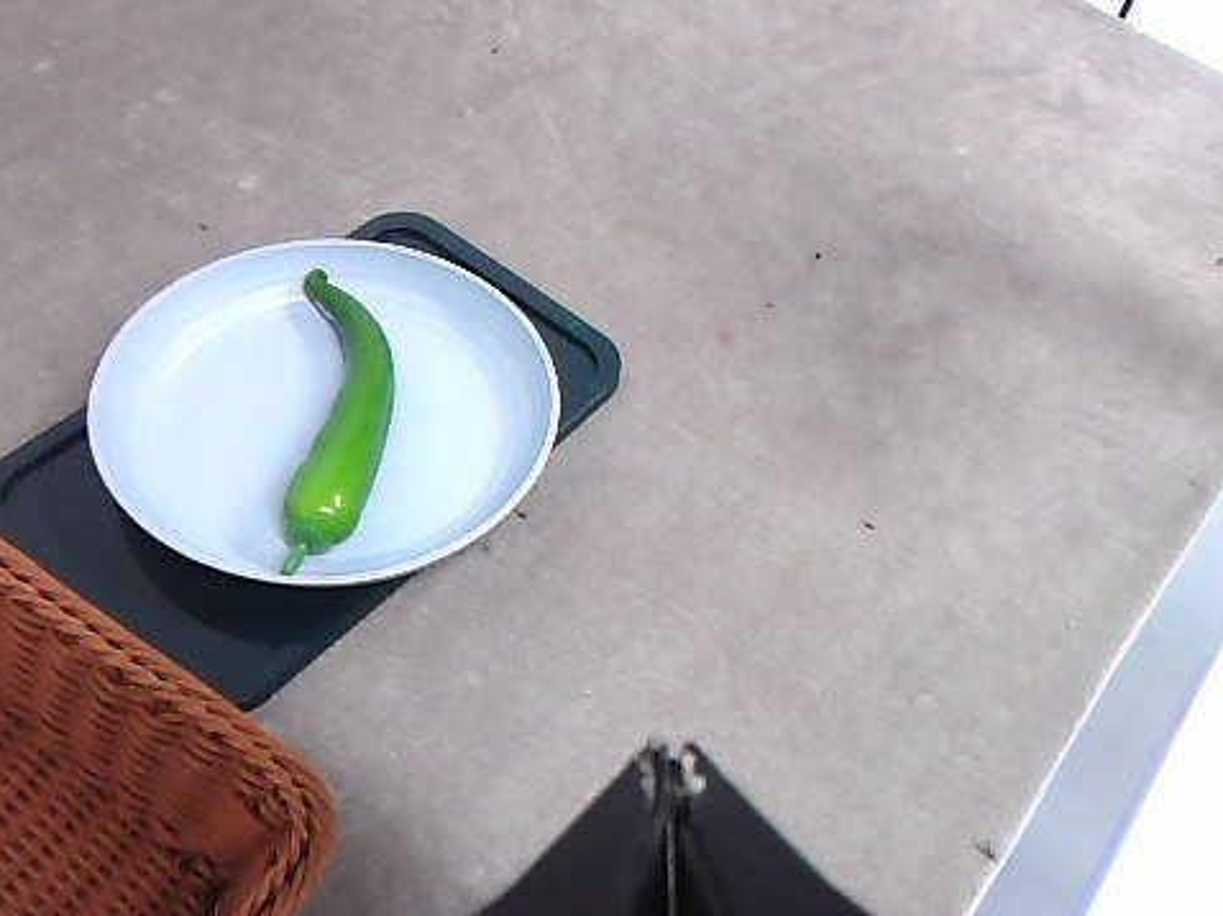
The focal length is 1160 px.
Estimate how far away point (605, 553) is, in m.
0.53
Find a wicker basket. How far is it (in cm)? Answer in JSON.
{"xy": [70, 830], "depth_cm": 41.8}
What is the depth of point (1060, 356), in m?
0.65
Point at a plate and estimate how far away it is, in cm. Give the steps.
Position in the image: (218, 382)
Edges: (88, 413), (559, 413)
Size in pixels = 559 − 88 = 471 px
Physical size ≈ 20.1 cm
Depth = focal length × physical size ÷ size in pixels = 1160 × 20.1 ÷ 471 = 49.5 cm
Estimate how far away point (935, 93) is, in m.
0.77
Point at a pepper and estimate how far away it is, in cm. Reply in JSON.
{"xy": [331, 484], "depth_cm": 49.3}
